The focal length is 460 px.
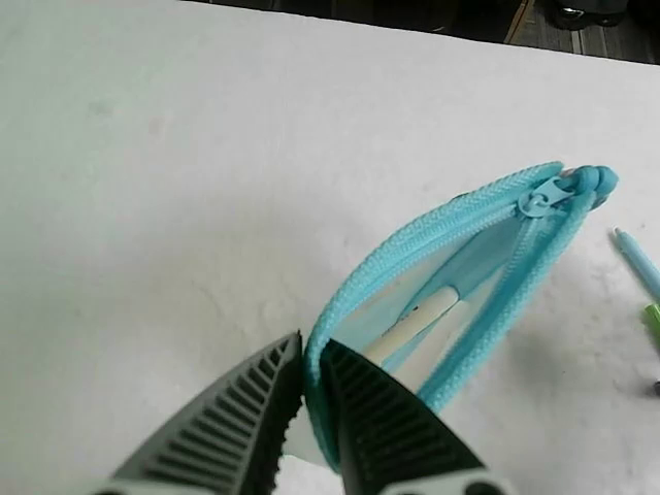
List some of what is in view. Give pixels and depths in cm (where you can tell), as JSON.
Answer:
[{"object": "white pen", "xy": [415, 325]}, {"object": "blue pen", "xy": [639, 261], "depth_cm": 36.1}]

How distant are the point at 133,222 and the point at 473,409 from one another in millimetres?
290

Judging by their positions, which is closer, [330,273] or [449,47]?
[330,273]

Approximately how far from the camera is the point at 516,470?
0.996ft

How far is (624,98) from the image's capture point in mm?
425

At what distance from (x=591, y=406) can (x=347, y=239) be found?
207 mm

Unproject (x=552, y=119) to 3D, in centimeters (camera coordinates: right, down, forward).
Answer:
(19.7, -11.6, 41.5)

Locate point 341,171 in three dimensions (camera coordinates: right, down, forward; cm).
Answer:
(1.0, -6.6, 39.1)

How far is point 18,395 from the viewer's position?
317 mm

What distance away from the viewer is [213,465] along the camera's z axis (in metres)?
0.088

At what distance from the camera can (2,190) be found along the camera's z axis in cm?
37.9

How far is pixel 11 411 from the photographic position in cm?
31.3

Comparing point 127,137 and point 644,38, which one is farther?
point 644,38

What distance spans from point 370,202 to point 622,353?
21.4 centimetres

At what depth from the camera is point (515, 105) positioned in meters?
0.421

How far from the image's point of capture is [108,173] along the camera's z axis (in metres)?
0.387

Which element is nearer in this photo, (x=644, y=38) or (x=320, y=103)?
(x=320, y=103)

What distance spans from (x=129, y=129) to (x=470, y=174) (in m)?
0.295
